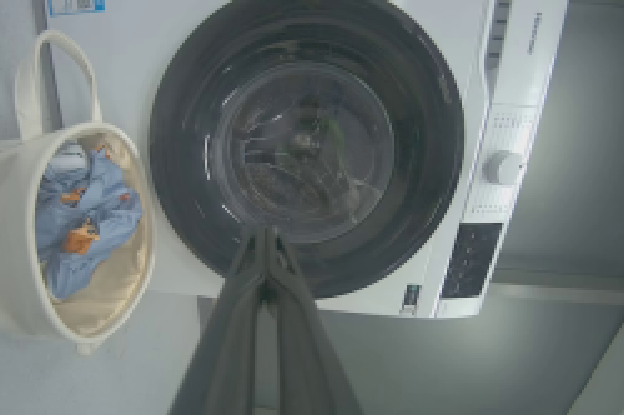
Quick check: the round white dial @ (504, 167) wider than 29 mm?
Yes

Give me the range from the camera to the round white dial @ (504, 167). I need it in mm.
Somewhere near 437 mm.

